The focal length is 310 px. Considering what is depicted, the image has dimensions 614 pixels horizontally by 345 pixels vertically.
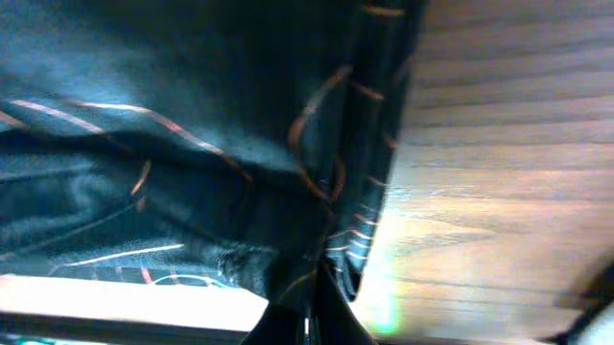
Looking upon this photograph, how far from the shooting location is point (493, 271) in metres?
0.113

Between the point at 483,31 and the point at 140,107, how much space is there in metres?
0.061

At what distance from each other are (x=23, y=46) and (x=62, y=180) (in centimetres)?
3.6

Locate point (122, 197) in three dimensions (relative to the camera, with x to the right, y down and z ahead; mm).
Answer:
(-46, 7, 78)

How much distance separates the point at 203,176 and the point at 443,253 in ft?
0.268

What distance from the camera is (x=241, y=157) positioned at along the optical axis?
0.070 meters

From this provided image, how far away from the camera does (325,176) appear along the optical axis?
0.239 ft

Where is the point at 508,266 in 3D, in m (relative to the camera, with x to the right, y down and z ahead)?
(0.072, 0.034, 0.108)

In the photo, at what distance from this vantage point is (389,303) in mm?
158

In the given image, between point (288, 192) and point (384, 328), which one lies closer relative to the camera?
point (288, 192)

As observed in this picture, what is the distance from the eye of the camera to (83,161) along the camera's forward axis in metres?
0.072

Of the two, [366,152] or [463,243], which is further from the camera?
[463,243]

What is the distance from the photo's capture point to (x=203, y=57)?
0.051m

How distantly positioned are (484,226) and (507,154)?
0.106ft

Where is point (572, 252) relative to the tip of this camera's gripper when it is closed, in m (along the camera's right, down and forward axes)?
(0.083, -0.010, 0.000)

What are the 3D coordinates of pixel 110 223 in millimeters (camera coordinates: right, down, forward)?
(-53, 14, 84)

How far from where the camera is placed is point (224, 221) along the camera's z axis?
0.080 m

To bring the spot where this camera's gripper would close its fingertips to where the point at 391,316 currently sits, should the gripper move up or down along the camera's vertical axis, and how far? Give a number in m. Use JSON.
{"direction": "down", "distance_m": 0.050}

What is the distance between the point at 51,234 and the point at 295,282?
71 mm

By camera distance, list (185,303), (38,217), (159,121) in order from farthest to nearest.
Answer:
(185,303)
(38,217)
(159,121)

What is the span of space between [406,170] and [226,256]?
5.3 centimetres

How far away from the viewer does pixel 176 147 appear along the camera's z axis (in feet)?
0.229

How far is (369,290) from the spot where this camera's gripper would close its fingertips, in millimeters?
62

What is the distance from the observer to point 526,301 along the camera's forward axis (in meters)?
0.136

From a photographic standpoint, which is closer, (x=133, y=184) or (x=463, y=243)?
(x=133, y=184)

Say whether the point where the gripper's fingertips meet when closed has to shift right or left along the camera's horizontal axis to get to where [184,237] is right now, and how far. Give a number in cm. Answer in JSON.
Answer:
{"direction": "left", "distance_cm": 3.2}

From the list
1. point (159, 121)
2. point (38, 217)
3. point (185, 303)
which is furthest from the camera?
point (185, 303)
